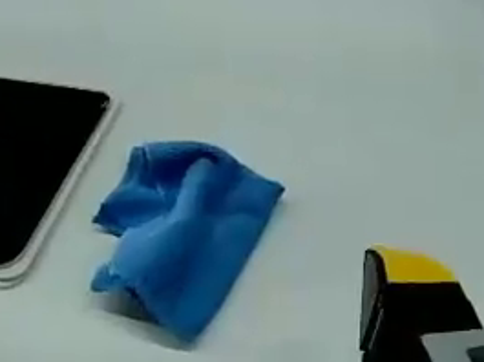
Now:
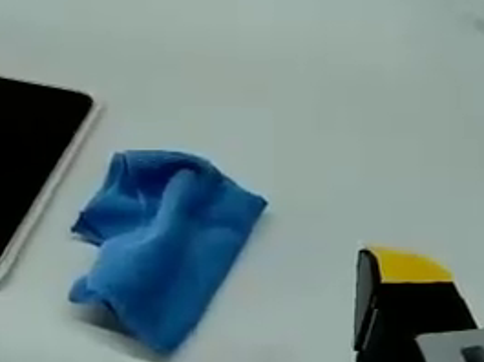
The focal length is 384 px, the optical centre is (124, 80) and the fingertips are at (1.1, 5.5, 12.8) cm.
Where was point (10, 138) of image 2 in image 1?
[28, 139]
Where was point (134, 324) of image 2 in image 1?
[158, 310]
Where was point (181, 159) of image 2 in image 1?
[199, 149]
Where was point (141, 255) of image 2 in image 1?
[163, 242]
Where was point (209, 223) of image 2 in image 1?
[228, 210]
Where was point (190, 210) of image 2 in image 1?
[209, 198]
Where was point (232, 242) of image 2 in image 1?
[252, 227]
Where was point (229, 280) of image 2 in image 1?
[250, 265]
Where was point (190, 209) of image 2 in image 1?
[209, 197]
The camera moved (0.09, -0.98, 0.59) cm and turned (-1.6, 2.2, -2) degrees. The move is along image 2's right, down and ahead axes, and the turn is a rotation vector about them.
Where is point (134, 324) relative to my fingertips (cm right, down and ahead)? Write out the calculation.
Same point in image 1: (158, 310)
Lens distortion: too large to triangulate
Depth by eye ≈ 13.8 cm
Right of the camera ≈ 0.4 cm
Down from the camera ≈ 10.3 cm
From the fingertips = (right, down, depth) - fingertips = (0.4, 10.3, 13.8) - (1.1, 5.5, 12.8) = (-0.7, 4.8, 1.0) cm
Is that point where the fingertips would close? no
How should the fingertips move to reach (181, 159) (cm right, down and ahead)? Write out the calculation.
Same point in image 1: (199, 149)
Lens distortion: small
With the camera's turn undone = (199, 149) rotated by (1.6, -2.2, 2) degrees = (181, 140)
Shift in y = 140 - 159 = -19 px
Pixels from centre = 140 - 80 = 60 px
Depth = (focal length × move down - pixels from centre × move ahead) / shift = (384 × (-0.98) - 60 × 0.59) / (-19) = (-376.32 - 35.4) / (-19) = -411.72 / (-19) = 21.7 cm
Right of the camera ≈ 3.3 cm
Down from the camera ≈ 4.6 cm
From the fingertips = (right, down, depth) - fingertips = (3.3, 4.6, 21.7) - (1.1, 5.5, 12.8) = (2.2, -0.9, 8.9) cm
Is that point where the fingertips would close? no
